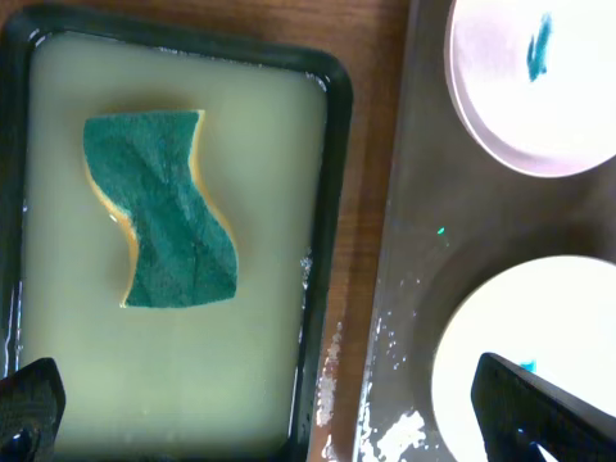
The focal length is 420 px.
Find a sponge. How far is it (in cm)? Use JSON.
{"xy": [139, 145], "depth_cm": 24.3}
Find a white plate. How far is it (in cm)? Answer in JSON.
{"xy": [565, 313], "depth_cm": 34.3}
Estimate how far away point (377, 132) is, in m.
0.297
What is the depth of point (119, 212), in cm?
24.9
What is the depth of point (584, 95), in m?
0.322
